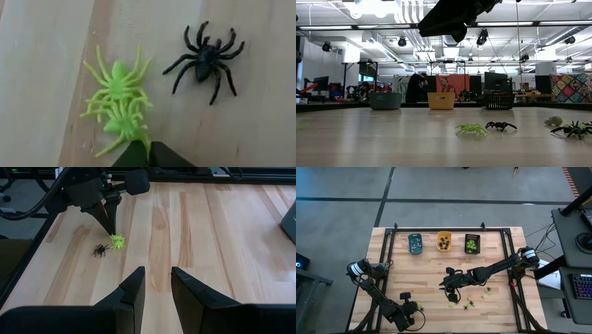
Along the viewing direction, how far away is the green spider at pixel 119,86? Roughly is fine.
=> 4 inches.
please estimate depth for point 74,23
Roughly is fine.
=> 5 inches.
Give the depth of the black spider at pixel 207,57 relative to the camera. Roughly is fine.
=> 4 inches.
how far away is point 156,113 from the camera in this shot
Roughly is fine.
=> 4 inches.
